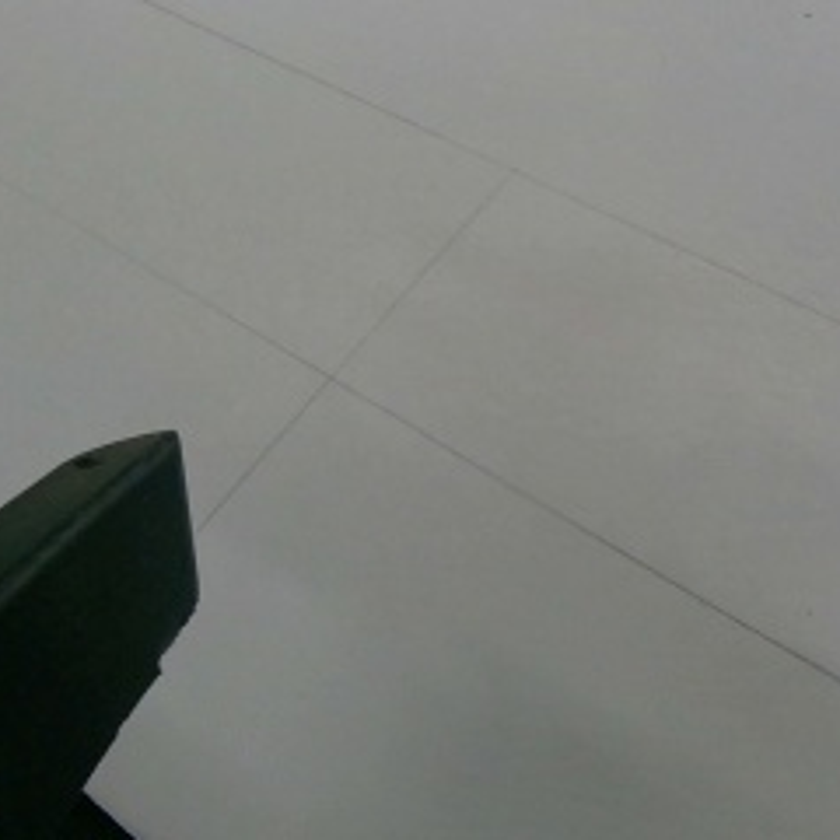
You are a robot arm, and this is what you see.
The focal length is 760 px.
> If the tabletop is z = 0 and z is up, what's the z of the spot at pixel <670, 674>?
0.0 in.
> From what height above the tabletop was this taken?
7.1 in.
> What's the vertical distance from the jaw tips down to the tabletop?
3.0 in.
